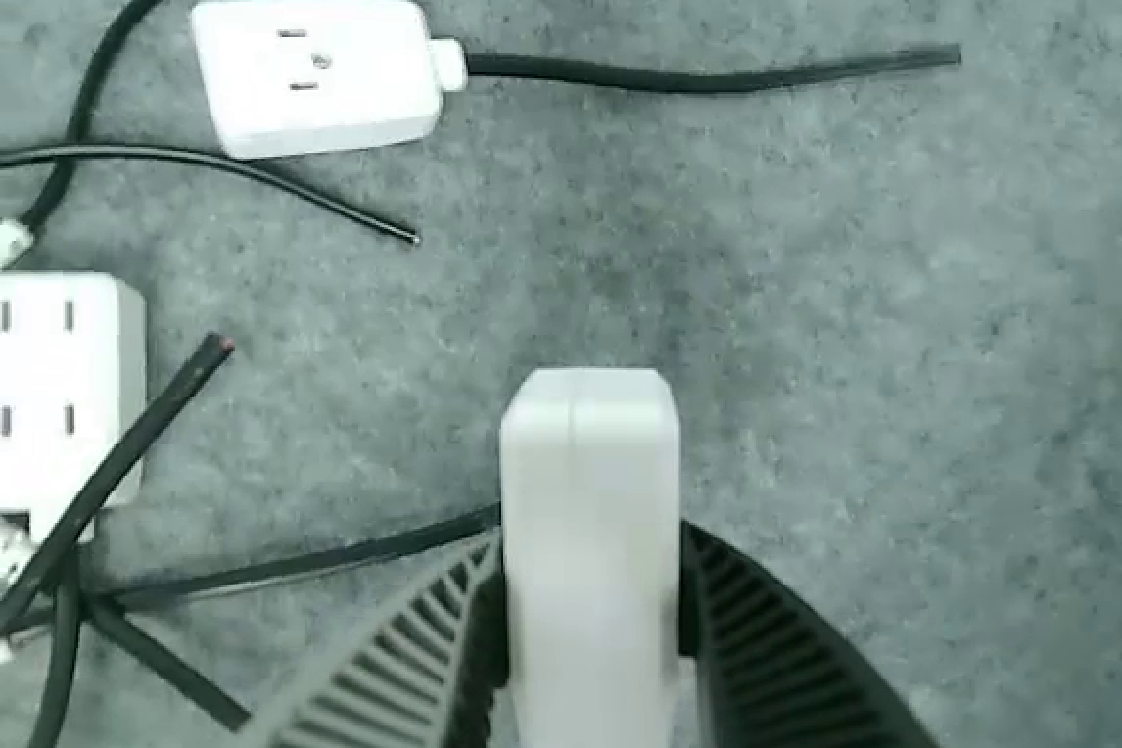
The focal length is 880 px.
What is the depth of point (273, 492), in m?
0.207
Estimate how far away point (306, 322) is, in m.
0.211
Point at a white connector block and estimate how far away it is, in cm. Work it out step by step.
Location: (590, 435)
Endpoints: (508, 582), (678, 582)
Size in pixels = 678 − 508 = 170 px
True size ≈ 2.2 cm
Distance = focal length × true size / size in pixels = 880 × 2.2 / 170 = 11.4 cm
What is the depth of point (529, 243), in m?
0.224
